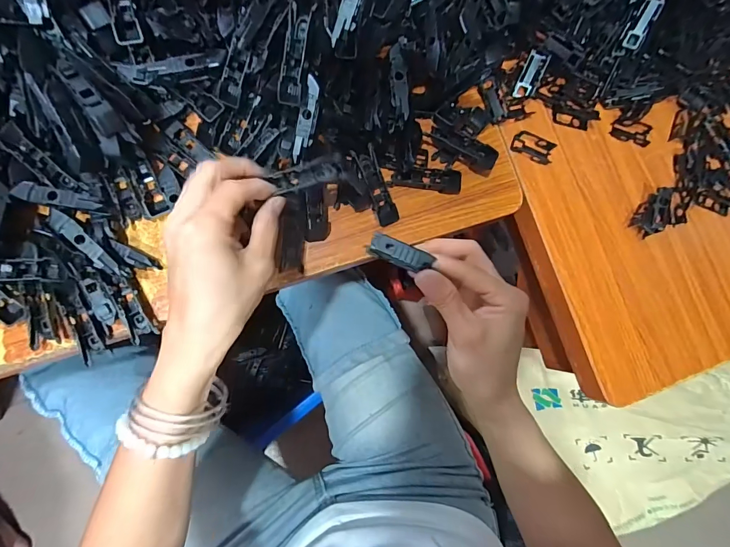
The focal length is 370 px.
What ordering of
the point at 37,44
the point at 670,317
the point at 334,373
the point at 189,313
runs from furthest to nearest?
the point at 334,373 > the point at 670,317 > the point at 37,44 > the point at 189,313

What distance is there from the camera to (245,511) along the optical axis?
39.9cm

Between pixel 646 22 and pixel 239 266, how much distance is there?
0.418 meters

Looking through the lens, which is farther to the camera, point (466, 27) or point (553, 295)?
point (553, 295)

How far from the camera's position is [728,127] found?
390 mm

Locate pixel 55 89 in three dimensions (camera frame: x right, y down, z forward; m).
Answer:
(-0.223, -0.132, 0.269)

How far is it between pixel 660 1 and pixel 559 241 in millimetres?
225

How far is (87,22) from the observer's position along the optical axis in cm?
27.4

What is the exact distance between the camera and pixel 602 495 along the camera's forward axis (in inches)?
24.96

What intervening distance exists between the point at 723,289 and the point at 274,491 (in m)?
0.521

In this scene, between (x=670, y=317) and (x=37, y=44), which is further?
(x=670, y=317)

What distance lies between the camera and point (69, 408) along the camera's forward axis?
428mm

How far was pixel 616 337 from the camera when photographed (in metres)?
0.349

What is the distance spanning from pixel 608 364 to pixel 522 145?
0.725 ft

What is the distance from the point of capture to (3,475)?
759 mm

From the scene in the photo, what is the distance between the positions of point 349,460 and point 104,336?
0.930ft

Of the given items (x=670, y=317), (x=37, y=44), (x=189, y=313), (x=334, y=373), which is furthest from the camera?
(x=334, y=373)

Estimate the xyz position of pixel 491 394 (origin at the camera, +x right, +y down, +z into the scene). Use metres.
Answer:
(0.086, 0.082, 0.252)

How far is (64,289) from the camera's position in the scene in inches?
11.40

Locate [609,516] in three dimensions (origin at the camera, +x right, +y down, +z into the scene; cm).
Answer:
(41.3, 41.0, 63.1)

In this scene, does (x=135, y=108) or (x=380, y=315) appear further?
(x=380, y=315)

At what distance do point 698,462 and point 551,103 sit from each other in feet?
2.000

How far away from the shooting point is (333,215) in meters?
0.335
